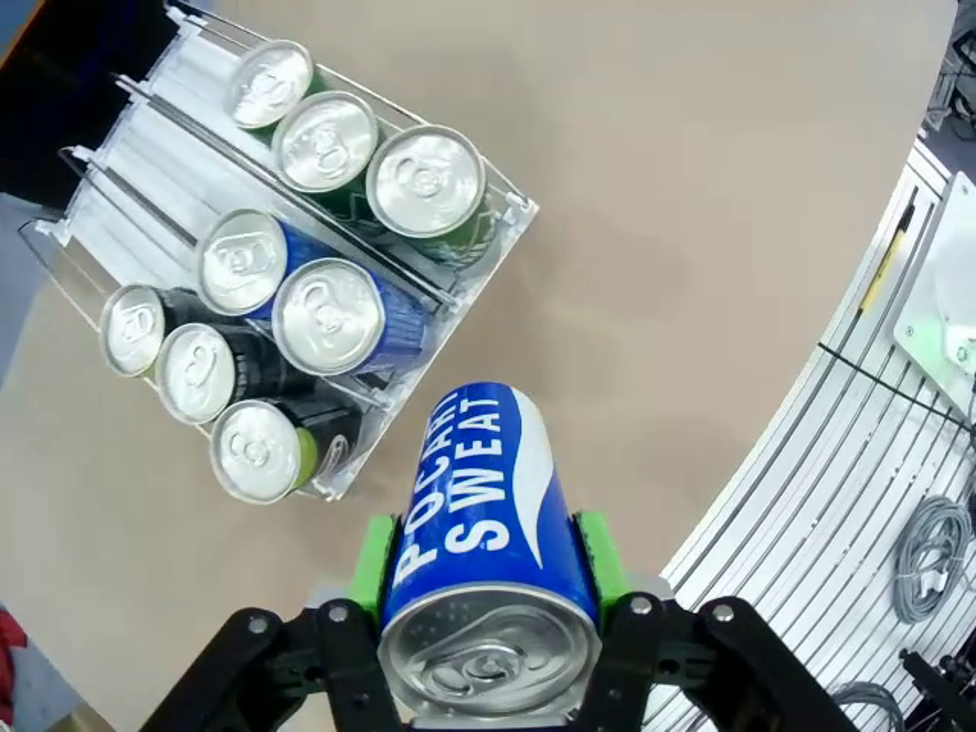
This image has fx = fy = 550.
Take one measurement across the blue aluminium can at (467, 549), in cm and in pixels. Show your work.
Actual span ≈ 4.3 cm
Opposite edges: (397, 549), (581, 549)
Apparent span = 581 − 397 = 184 px
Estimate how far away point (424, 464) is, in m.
0.161
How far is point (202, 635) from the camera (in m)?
0.396
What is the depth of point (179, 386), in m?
0.258
